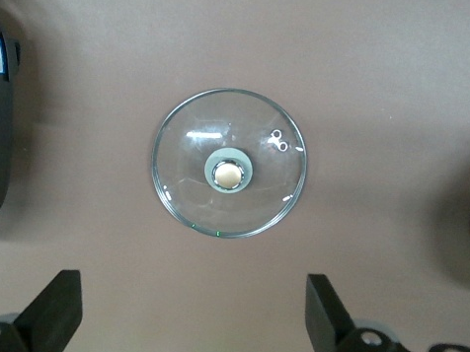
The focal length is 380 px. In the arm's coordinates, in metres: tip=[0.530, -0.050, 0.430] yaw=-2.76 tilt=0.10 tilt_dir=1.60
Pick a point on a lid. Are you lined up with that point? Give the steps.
Lid: pixel (229, 158)
Where the gripper would land: (221, 139)
Gap right in the image: about 0.011 m
Gap up in the image: about -0.023 m
Image right, in the arm's axes = (cos(yaw), sin(yaw)) = (cos(-2.76), sin(-2.76)) = (-0.928, -0.372)
Image up, in the arm's axes = (-sin(yaw), cos(yaw)) = (0.372, -0.928)
Move = gap right * image right + gap up * image up = 0.011 * (-0.928, -0.372) + (-0.023) * (0.372, -0.928) = (-0.019, 0.017) m
New position = tip + move = (0.530, -0.050) + (-0.019, 0.017) = (0.511, -0.033) m
Distance to move = sqrt((-0.019)^2 + 0.017^2) = 0.025 m
Lined up (within 0.02 m)? 0.025 >= 0.02, so no
